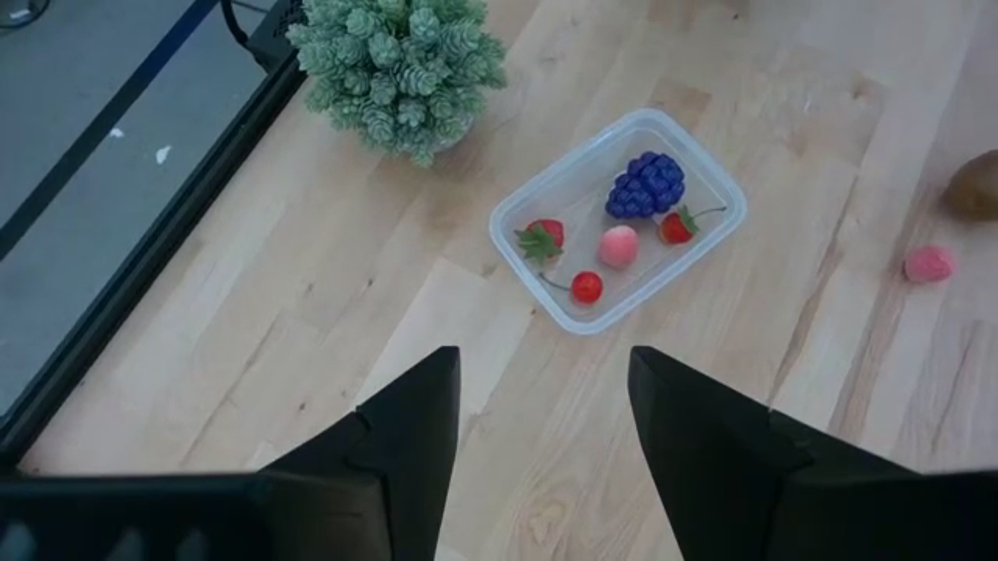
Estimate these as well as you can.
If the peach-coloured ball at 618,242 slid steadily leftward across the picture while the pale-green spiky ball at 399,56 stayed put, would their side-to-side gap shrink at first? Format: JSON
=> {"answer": "yes"}
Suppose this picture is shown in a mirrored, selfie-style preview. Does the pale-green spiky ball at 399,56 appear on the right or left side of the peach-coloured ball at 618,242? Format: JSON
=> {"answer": "right"}
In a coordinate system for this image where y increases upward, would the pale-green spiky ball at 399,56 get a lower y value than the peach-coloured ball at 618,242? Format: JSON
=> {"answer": "no"}
